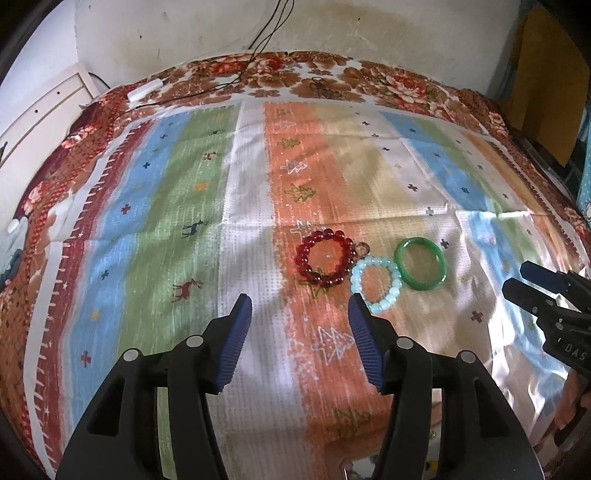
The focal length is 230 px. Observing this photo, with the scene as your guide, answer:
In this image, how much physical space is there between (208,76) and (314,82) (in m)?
0.371

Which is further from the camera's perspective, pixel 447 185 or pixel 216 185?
pixel 447 185

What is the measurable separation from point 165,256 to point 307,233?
0.174 metres

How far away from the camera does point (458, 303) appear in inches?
8.88

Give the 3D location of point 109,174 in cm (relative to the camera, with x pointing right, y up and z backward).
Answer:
(-37.8, 13.8, -31.9)

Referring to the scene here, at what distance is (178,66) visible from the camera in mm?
595

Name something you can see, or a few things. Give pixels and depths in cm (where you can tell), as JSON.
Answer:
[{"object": "green bangle", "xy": [420, 263]}, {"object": "red bead bracelet", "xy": [325, 257]}, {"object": "white power strip", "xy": [144, 90], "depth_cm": 53.5}, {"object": "pale blue bead bracelet", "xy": [376, 284]}]

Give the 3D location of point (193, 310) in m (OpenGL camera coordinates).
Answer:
(-0.105, -0.066, -0.202)

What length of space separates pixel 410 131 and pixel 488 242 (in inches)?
13.55

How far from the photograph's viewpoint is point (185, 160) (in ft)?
1.122

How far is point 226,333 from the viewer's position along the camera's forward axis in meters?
0.084

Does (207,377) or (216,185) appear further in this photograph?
(216,185)

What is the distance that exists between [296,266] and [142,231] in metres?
0.211

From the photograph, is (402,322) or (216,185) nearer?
(402,322)

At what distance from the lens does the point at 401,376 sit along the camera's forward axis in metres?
0.061

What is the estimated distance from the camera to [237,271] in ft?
0.770

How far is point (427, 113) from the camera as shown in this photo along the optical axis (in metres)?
0.612

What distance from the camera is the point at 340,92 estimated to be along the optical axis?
586 millimetres
